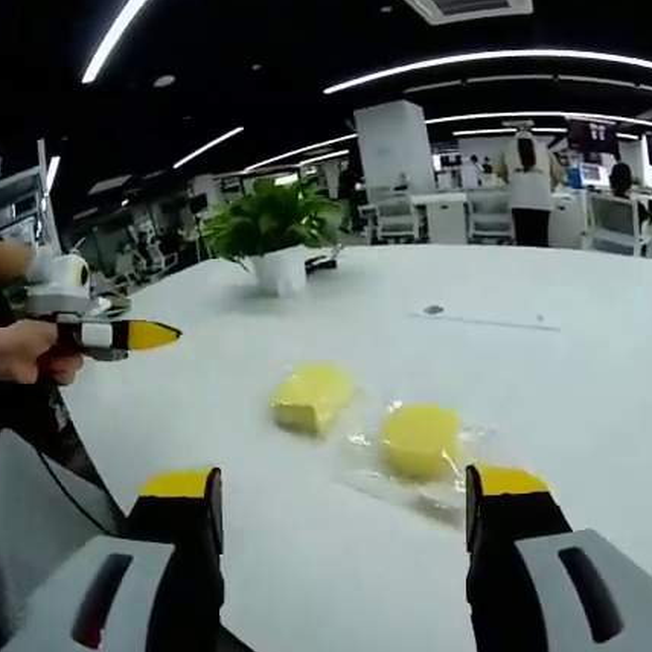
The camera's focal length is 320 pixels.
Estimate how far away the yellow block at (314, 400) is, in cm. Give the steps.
True size ≈ 7.9 cm
Opposite edges: (288, 379), (336, 417)
Size in the image = √((336 − 288)² + (417 − 379)²) = 61 px
Depth = focal length × true size / size in the image = 320 × 7.9 / 61 = 41.4 cm
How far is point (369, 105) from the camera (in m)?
5.021
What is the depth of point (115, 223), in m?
4.763
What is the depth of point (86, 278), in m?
0.271
